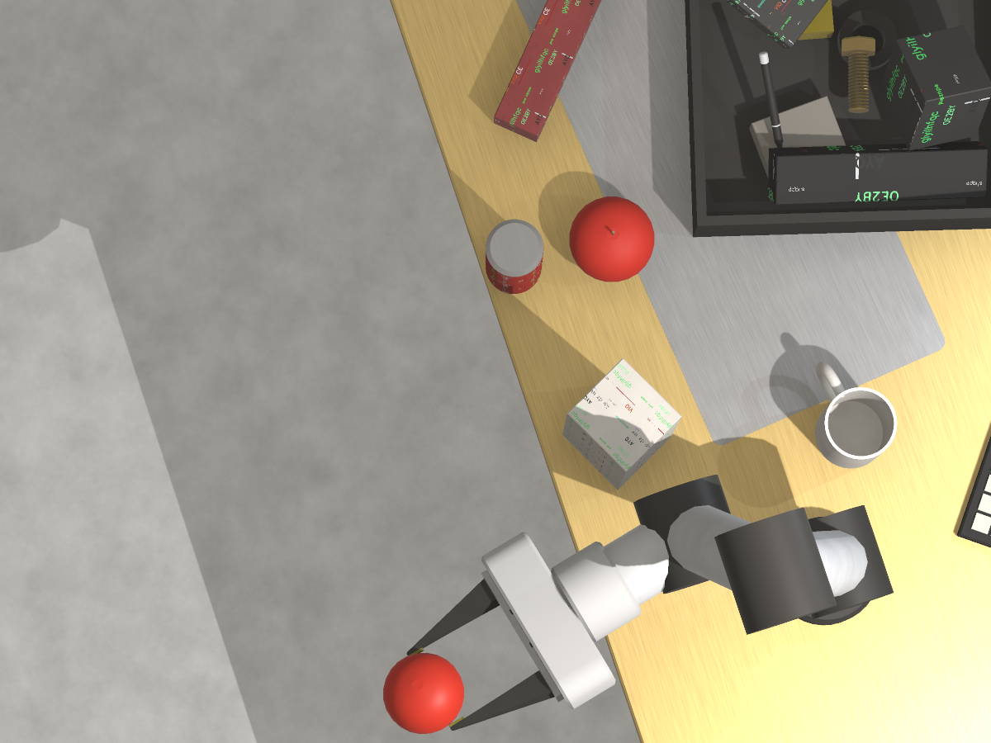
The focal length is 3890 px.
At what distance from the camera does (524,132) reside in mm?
3659

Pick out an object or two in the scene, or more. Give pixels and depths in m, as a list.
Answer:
- pen (771, 99): 3.620 m
- box (876, 172): 3.620 m

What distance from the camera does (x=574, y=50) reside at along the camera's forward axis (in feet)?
11.994

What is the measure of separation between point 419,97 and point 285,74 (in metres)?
0.161

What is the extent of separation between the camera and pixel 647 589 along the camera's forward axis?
330.9 cm

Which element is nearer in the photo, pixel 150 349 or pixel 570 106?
pixel 570 106

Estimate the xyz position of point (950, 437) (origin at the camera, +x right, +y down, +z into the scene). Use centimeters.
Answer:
(42.8, 6.3, 365.7)

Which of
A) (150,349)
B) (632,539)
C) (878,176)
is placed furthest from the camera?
(150,349)

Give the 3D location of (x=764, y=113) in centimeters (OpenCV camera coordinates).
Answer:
(25.5, -24.5, 368.5)

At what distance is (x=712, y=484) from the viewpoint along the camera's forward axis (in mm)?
3313

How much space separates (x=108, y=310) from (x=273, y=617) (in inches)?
16.20

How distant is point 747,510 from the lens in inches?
143.67

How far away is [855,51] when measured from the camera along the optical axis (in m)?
3.645

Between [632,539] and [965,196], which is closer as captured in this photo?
[632,539]

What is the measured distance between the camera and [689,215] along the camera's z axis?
3678 mm

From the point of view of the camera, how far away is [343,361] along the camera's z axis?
15.032 feet

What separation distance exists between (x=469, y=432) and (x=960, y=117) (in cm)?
111.7

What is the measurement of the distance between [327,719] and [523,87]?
1134mm
